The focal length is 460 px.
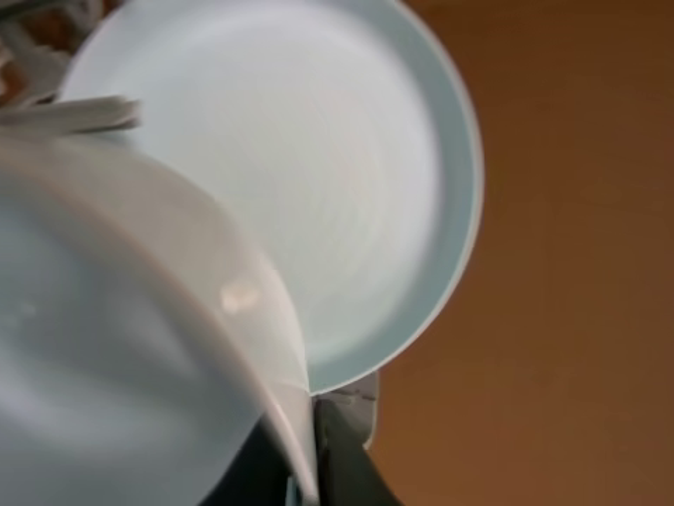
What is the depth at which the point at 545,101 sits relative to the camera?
1.790 feet

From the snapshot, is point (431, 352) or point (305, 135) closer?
point (305, 135)

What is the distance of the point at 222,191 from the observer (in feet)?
0.723

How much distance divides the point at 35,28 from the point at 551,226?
1.729 ft

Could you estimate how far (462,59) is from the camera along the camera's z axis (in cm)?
57.5

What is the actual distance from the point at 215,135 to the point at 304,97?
0.153 ft

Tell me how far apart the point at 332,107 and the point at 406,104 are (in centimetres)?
3.4

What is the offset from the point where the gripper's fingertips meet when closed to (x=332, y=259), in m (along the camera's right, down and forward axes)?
(0.005, -0.032, 0.124)

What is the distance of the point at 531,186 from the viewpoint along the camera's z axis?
1.819 feet

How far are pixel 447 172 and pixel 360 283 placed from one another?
0.063 m

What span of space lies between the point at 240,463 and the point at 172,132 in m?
0.188

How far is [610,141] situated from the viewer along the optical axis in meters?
0.527

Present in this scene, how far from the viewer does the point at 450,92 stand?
0.635 feet

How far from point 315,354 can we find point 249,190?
8.5 centimetres

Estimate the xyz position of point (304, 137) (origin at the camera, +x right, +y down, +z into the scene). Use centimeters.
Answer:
(-1.6, -5.5, 21.7)

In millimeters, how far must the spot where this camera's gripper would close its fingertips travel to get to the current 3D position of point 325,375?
110

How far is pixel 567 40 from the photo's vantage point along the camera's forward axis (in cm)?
53.5

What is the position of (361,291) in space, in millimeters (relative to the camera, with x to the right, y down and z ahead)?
(11, 18, 213)

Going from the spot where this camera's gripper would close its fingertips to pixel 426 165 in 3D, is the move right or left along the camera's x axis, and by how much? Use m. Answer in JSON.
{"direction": "right", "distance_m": 0.048}

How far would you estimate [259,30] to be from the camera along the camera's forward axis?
205mm

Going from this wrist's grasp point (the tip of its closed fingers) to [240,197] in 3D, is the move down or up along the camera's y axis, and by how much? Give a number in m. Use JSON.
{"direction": "up", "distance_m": 0.062}

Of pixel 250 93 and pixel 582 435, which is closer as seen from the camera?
pixel 250 93

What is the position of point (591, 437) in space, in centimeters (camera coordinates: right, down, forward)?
(28.6, 20.8, 53.4)

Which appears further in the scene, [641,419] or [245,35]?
[641,419]

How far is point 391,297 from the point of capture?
20.9 centimetres
